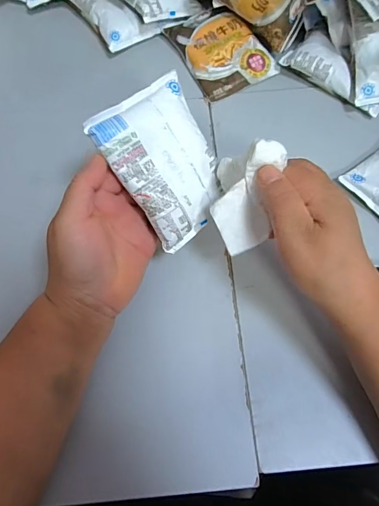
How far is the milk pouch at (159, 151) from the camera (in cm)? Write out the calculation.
Opposite edges: (127, 98), (201, 228)
Physical size ≈ 12.7 cm
Apparent size = √((201 − 127)² + (228 − 98)²) = 150 px
Focal length ≈ 380 px
Distance = focal length × physical size ÷ apparent size = 380 × 12.7 ÷ 150 = 32.2 cm
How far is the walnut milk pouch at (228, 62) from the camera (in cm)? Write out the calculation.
Opposite edges: (163, 32), (278, 72)
Physical size ≈ 15.0 cm
Apparent size = √((278 − 163)² + (72 − 32)²) = 122 px
Distance = focal length × physical size ÷ apparent size = 380 × 15.0 ÷ 122 = 46.7 cm
